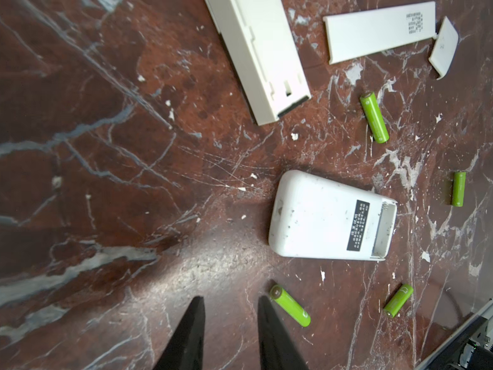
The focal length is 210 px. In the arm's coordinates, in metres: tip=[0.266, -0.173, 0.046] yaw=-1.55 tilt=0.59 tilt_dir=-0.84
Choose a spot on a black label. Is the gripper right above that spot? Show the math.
Black label: at (361, 210)
Going straight down, the gripper lands at: (200, 272)
Error right in the image ~ 0.126 m
Error up in the image ~ 0.027 m
Image right, in the arm's axes = (cos(yaw), sin(yaw)) = (cos(-1.55), sin(-1.55)) = (0.021, -1.000)
Image up, in the arm's axes = (-sin(yaw), cos(yaw)) = (1.000, 0.021)
Move = error right * image right + error up * image up = 0.126 * (0.021, -1.000) + 0.027 * (1.000, 0.021) = (0.030, -0.125) m
New position = tip + move = (0.266, -0.173) + (0.030, -0.125) = (0.296, -0.298) m
Length of the move = sqrt(0.030**2 + (-0.125)**2) = 0.129 m
Lined up (within 0.02 m)? 0.129 >= 0.02, so no
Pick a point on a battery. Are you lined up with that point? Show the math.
Battery: at (368, 100)
Going straight down, the gripper lands at: (200, 272)
Error right in the image ~ 0.139 m
Error up in the image ~ 0.109 m
Image right, in the arm's axes = (cos(yaw), sin(yaw)) = (cos(-1.55), sin(-1.55)) = (0.021, -1.000)
Image up, in the arm's axes = (-sin(yaw), cos(yaw)) = (1.000, 0.021)
Move = error right * image right + error up * image up = 0.139 * (0.021, -1.000) + 0.109 * (1.000, 0.021) = (0.112, -0.137) m
New position = tip + move = (0.266, -0.173) + (0.112, -0.137) = (0.378, -0.310) m
Length of the move = sqrt(0.112**2 + (-0.137)**2) = 0.177 m
Lined up (within 0.02 m)? 0.177 >= 0.02, so no
